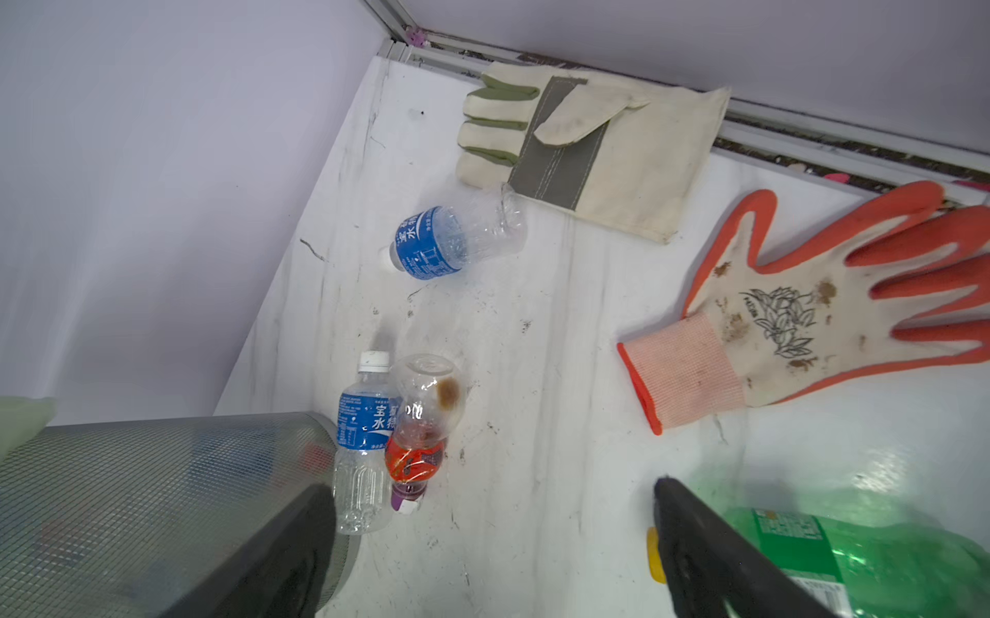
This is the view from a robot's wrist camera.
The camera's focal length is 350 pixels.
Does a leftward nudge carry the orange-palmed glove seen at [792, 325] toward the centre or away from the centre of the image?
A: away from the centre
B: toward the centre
B

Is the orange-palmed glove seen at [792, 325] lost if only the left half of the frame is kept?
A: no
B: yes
B

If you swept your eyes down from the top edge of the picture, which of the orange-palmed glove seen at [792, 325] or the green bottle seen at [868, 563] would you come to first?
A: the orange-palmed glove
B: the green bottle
A

